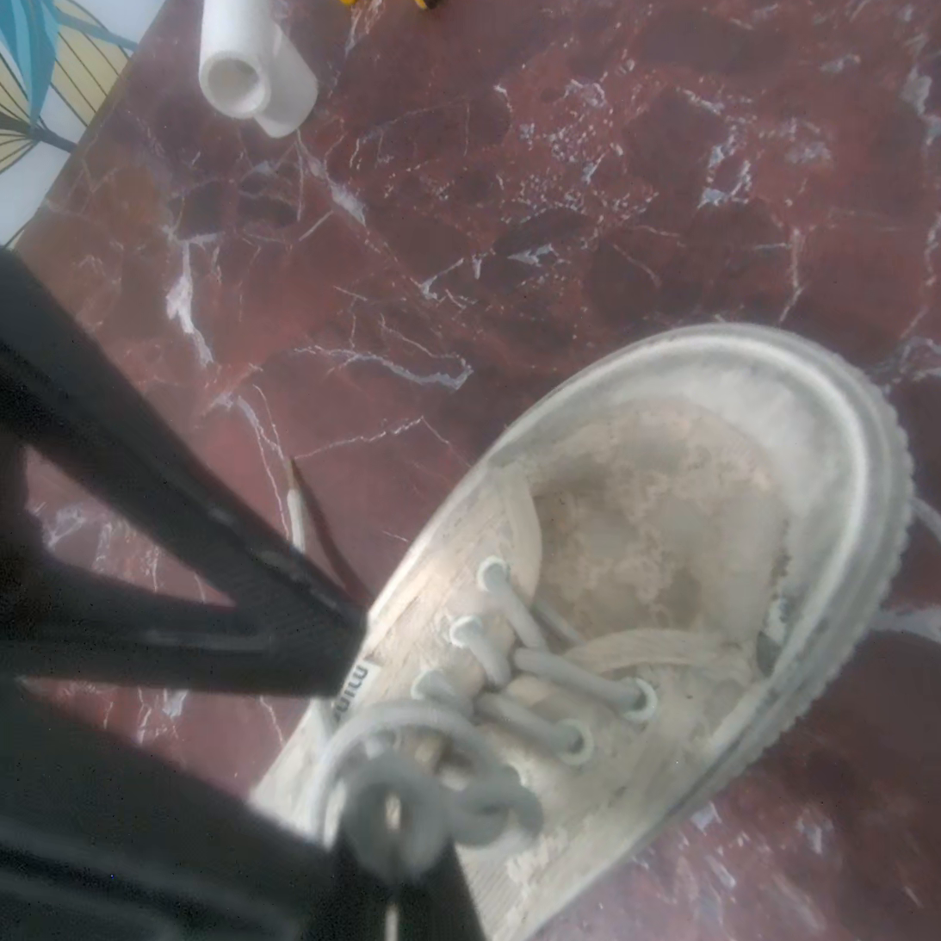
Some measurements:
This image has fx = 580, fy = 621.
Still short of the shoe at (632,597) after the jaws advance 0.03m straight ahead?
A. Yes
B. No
A.
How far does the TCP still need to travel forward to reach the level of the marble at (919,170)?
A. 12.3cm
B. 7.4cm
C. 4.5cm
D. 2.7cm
A.
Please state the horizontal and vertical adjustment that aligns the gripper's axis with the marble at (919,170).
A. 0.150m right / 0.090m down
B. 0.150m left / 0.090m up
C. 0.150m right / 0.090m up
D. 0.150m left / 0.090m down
C.
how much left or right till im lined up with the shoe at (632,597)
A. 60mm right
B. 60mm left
A.
